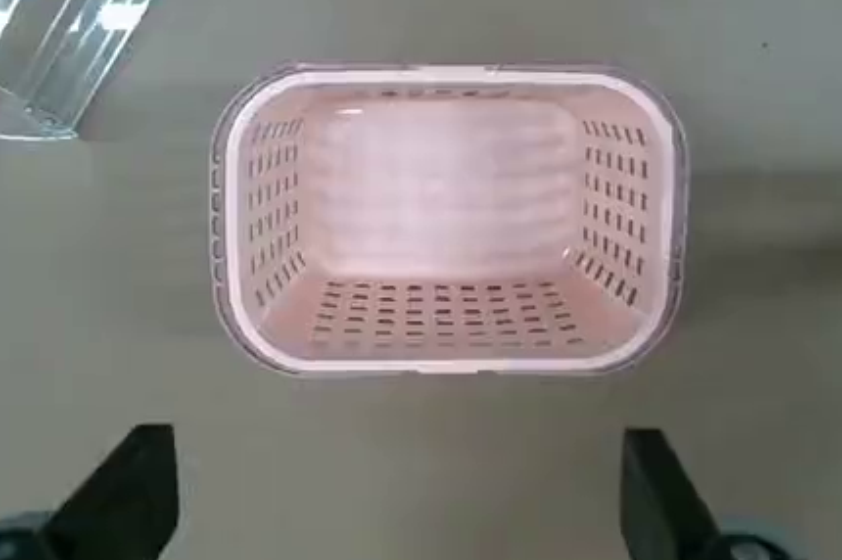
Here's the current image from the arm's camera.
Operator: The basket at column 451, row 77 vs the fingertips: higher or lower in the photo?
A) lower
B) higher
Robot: B
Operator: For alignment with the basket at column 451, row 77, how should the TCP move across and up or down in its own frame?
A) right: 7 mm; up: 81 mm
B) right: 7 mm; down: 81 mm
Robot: A
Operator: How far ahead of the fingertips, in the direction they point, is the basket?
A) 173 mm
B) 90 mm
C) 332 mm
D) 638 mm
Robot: C
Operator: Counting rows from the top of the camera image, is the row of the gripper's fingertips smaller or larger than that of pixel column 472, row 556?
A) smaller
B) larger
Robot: A
